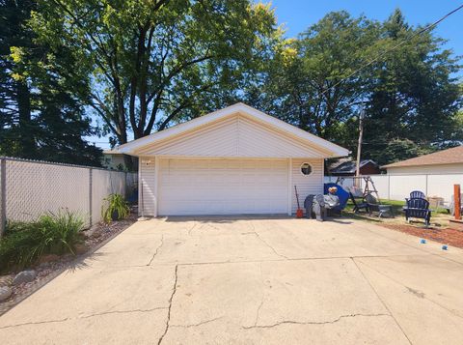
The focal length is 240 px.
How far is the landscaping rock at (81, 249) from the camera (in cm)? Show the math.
Edges: (75, 249), (87, 249)
Actual size ~ 24.3 cm
Size in the image = 87 - 75 = 12 px
Distance = focal length * actual size / size in the image = 240 * 24.3 / 12 = 486.0 cm
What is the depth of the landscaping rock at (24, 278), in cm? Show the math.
Edges: (12, 280), (37, 273)
Actual size ~ 39.6 cm
Size in the image = sqrt((37 - 12)**2 + (280 - 273)**2) = 26 px
Distance = focal length * actual size / size in the image = 240 * 39.6 / 26 = 365.5 cm
